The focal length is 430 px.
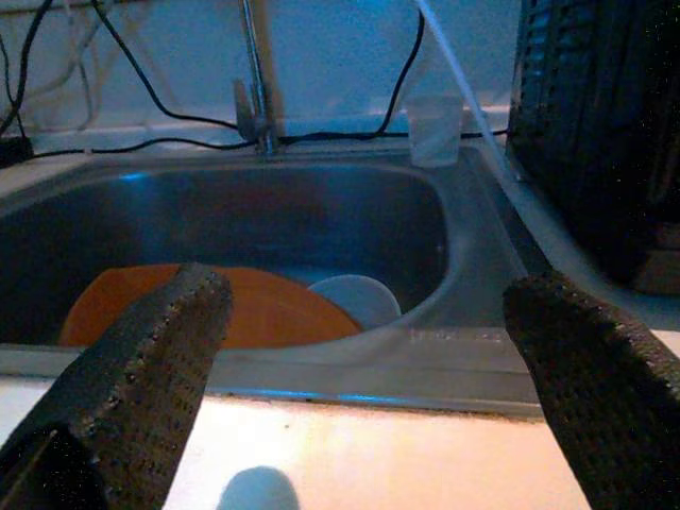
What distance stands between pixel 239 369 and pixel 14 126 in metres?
0.704

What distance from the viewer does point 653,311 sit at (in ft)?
0.681

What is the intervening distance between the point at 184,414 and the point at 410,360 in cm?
12.4

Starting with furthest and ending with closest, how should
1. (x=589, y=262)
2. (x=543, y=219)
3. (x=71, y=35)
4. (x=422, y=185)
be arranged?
(x=71, y=35) → (x=422, y=185) → (x=543, y=219) → (x=589, y=262)

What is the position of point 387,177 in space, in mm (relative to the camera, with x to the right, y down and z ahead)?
(54, -81, 487)

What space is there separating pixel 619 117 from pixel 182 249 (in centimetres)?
52.1

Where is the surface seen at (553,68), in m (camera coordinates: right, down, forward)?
(0.157, -0.133, 0.311)

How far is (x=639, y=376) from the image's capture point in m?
0.063

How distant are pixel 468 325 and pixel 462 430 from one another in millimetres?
63

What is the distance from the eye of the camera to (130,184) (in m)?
0.550

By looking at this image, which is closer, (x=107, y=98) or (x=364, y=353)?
(x=364, y=353)

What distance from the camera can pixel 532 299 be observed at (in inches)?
3.63

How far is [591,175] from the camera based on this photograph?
0.810 ft

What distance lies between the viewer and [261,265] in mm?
575

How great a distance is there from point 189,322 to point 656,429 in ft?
0.250

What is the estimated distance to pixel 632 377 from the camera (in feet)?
0.211

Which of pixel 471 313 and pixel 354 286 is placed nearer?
pixel 471 313

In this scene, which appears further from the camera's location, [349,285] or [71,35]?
[71,35]

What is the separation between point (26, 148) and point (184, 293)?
75.3cm

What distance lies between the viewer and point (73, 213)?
20.38 inches

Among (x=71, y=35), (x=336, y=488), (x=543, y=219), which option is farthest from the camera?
(x=71, y=35)

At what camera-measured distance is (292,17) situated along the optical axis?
0.532 m

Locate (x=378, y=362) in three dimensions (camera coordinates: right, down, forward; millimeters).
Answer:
(17, 49, 184)
